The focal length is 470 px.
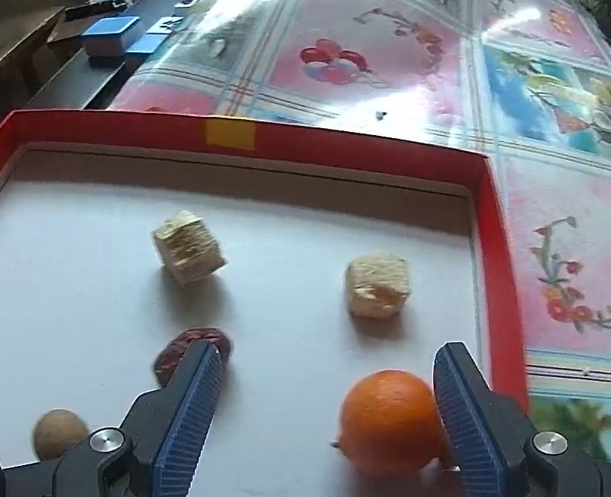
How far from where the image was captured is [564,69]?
327 millimetres

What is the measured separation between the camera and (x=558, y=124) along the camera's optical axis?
0.278m

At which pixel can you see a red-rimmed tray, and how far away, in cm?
(502, 278), 17.5 cm

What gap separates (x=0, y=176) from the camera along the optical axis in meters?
0.222

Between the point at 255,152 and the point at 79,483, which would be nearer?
the point at 79,483

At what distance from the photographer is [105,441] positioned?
0.077 m

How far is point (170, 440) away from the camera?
8.0 cm

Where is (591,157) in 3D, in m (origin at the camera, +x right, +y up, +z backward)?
(0.186, 0.059, -0.259)

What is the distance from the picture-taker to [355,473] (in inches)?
5.85

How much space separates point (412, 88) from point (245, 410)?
237 millimetres

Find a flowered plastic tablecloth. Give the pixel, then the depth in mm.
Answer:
(408, 65), 312 mm

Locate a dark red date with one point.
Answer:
(180, 350)

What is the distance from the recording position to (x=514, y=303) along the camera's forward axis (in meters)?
0.161

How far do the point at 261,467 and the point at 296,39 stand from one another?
0.869 feet

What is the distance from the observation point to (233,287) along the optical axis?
192 millimetres

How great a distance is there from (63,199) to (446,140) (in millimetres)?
219

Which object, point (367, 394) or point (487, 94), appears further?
point (487, 94)

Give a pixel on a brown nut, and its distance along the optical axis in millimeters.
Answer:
(61, 433), 129 millimeters

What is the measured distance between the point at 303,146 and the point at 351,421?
13.5 cm

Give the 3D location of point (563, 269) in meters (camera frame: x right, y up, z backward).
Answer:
(0.129, -0.011, -0.208)

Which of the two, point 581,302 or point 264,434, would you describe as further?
point 581,302
